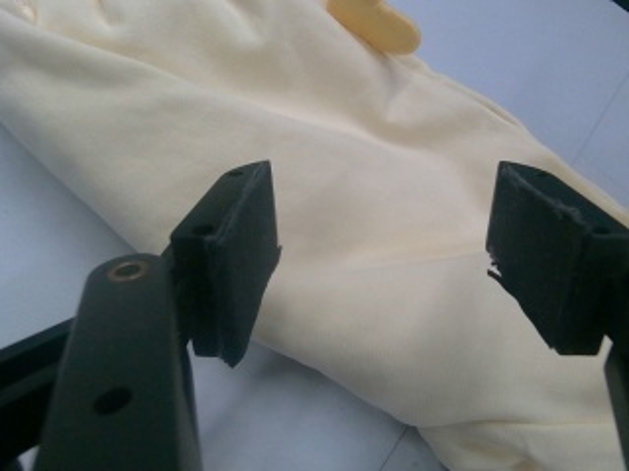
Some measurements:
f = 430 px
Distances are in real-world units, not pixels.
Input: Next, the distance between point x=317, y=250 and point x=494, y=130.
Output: 11.5 cm
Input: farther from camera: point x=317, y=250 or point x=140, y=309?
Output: Point x=317, y=250
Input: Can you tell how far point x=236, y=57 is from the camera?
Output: 16.1 cm
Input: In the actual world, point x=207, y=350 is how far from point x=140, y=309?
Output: 2.0 cm
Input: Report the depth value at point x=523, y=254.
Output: 9.1 cm
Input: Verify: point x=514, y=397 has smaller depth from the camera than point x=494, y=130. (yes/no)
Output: Yes
